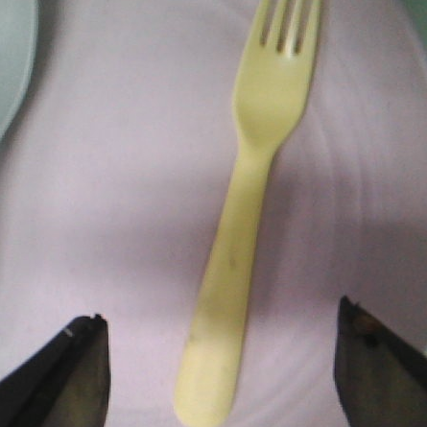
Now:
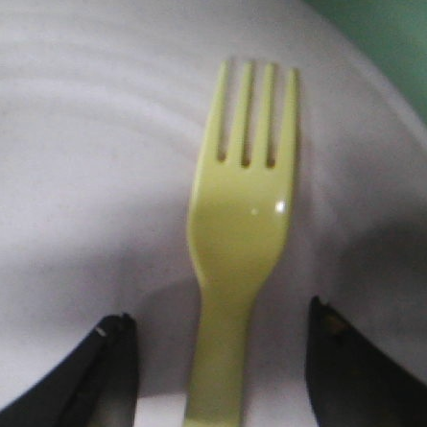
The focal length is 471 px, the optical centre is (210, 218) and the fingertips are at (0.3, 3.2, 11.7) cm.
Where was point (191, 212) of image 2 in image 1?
[236, 83]
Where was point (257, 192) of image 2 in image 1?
[285, 71]
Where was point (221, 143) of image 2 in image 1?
[264, 31]
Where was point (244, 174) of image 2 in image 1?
[277, 56]
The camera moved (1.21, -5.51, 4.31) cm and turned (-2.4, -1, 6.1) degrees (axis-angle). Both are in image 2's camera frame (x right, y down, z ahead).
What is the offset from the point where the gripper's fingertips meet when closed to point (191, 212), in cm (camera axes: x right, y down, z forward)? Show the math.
In image 1: (236, 83)
Lens distortion: small
With the camera's turn undone = (236, 83) rotated by (2.4, 1, -6.1) degrees = (229, 59)
Parallax in y = 59 − 212 = -153 px
Pixels from centre = 59 − 218 = -159 px
Depth = (focal length × move down − pixels from centre × move ahead) / parallax = (471 × (-5.51) − (-159) × 4.31) / (-153) = (-2595.21 − (-685.29)) / (-153) = -1909.92 / (-153) = 12.5 cm
Right of the camera = (x − centre x) × depth / focal length = (191 − 210) × 12.5 / 471 = -0.5 cm
Down from the camera = (y − centre y) × depth / focal length = (212 − 218) × 12.5 / 471 = -0.2 cm
From the fingertips = (right, down, depth) − fingertips = (-0.5, -0.2, 12.5) − (0.3, 3.2, 11.7) = (-0.8, -3.4, 0.8) cm
Between the fingers? no
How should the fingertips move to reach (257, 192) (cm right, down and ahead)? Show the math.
In image 1: (285, 71)
Lens distortion: small
With the camera's turn undone = (285, 71) rotated by (2.4, 1, -6.1) degrees = (277, 41)
Parallax in y = 41 − 192 = -151 px
Pixels from centre = 41 − 218 = -177 px
Depth = (focal length × move down − pixels from centre × move ahead) / parallax = (471 × (-5.51) − (-177) × 4.31) / (-151) = (-2595.21 − (-762.87)) / (-151) = -1832.34 / (-151) = 12.1 cm
Right of the camera = (x − centre x) × depth / focal length = (257 − 210) × 12.1 / 471 = 1.2 cm
Down from the camera = (y − centre y) × depth / focal length = (192 − 218) × 12.1 / 471 = -0.7 cm
From the fingertips = (right, down, depth) − fingertips = (1.2, -0.7, 12.1) − (0.3, 3.2, 11.7) = (0.9, -3.9, 0.4) cm
Between the fingers? no
